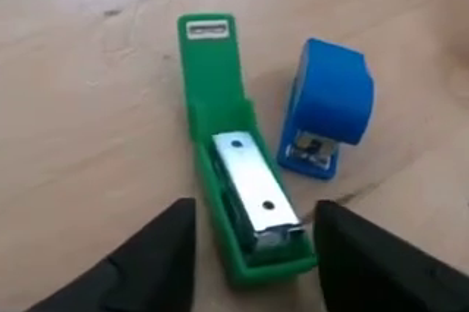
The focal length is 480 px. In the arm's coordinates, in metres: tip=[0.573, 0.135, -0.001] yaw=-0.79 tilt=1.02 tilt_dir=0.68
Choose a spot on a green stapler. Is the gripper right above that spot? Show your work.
Green stapler: at (241, 177)
Spot straight below the gripper: (261, 223)
Offset right in the image ≈ -0.006 m
Offset up in the image ≈ 0.008 m
Image right, in the arm's axes = (cos(yaw), sin(yaw)) = (cos(-0.79), sin(-0.79)) = (0.704, -0.710)
Image up, in the arm's axes = (-sin(yaw), cos(yaw)) = (0.710, 0.704)
Move = offset right × image right + offset up × image up = -0.006 × (0.704, -0.710) + 0.008 × (0.710, 0.704) = (0.001, 0.010) m
Goal = tip + move = (0.573, 0.135) + (0.001, 0.010) = (0.574, 0.145) m
Length of the move = √(0.001² + 0.010²) = 0.010 m
Lined up (within 0.02 m)? 0.010 < 0.02, so yes
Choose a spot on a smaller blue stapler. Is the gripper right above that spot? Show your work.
Smaller blue stapler: at (326, 112)
Spot straight below the gripper: (261, 223)
Offset right in the image ≈ 0.013 m
Offset up in the image ≈ 0.023 m
Image right, in the arm's axes = (cos(yaw), sin(yaw)) = (cos(-0.79), sin(-0.79)) = (0.704, -0.710)
Image up, in the arm's axes = (-sin(yaw), cos(yaw)) = (0.710, 0.704)
Move = offset right × image right + offset up × image up = 0.013 × (0.704, -0.710) + 0.023 × (0.710, 0.704) = (0.025, 0.007) m
Goal = tip + move = (0.573, 0.135) + (0.025, 0.007) = (0.598, 0.142) m
Length of the move = √(0.025² + 0.007²) = 0.026 m
Lined up (within 0.02 m)? 0.026 ≥ 0.02, so no
